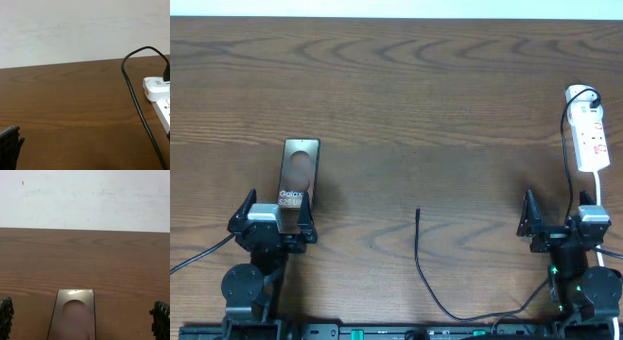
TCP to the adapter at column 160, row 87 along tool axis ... 22.4 centimeters
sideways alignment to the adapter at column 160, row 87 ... right: 14.6 centimeters
